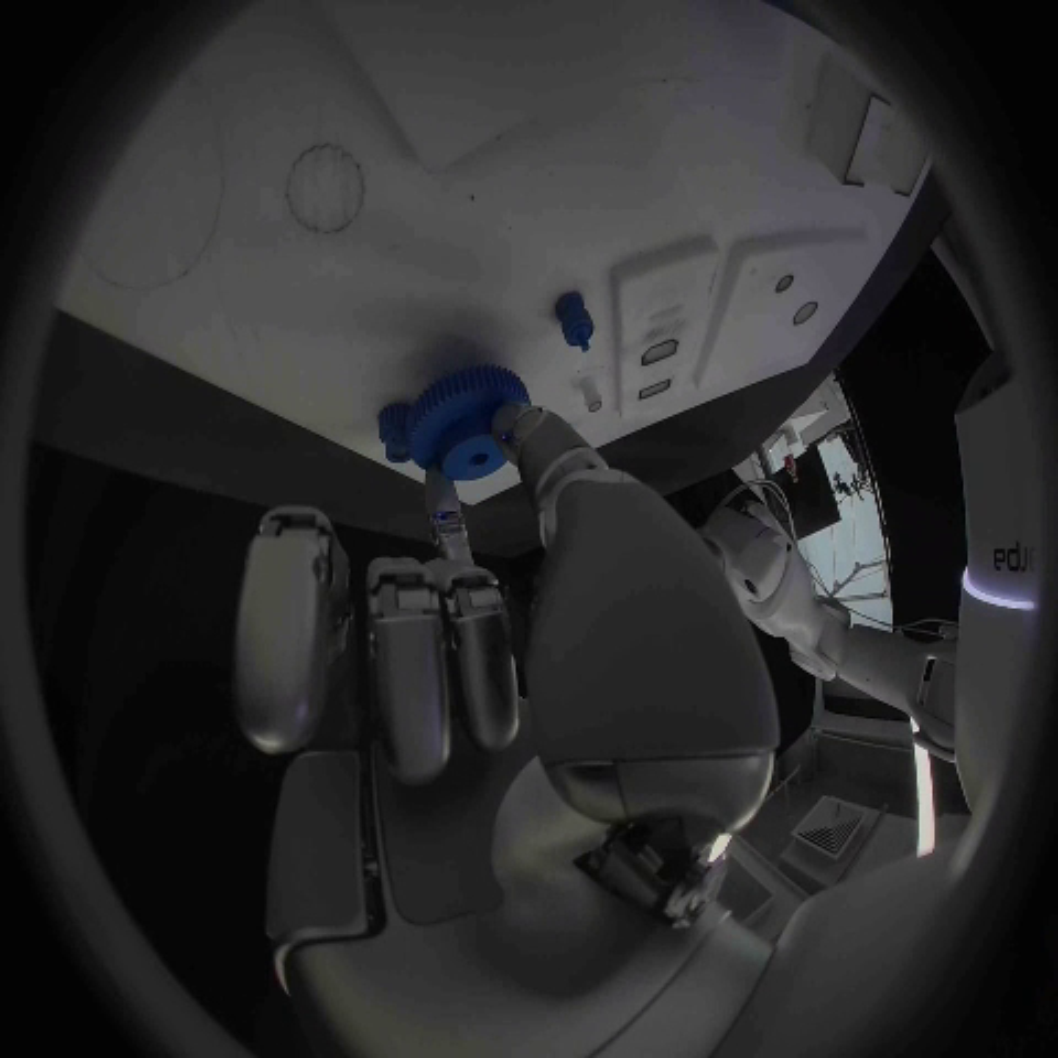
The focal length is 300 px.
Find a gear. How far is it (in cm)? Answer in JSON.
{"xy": [452, 422], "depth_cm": 13.3}
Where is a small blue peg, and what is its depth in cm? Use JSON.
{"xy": [574, 325], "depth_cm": 11.3}
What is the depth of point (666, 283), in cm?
10.8
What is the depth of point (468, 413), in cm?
13.3
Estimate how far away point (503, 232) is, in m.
0.082
